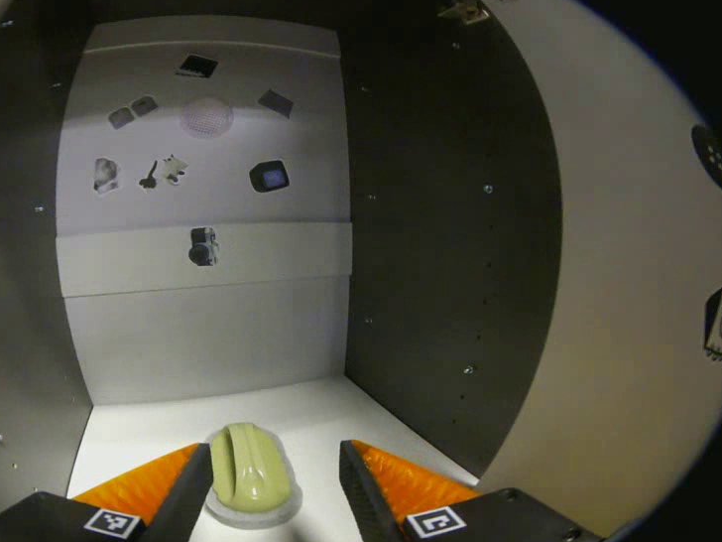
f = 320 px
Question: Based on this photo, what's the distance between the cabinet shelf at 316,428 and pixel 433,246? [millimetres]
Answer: 240

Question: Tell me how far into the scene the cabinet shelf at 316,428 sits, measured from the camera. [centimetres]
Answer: 30.1

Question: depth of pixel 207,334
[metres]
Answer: 0.324

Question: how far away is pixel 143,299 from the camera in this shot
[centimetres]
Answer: 28.0

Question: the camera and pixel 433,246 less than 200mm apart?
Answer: no

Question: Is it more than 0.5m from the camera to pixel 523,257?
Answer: no

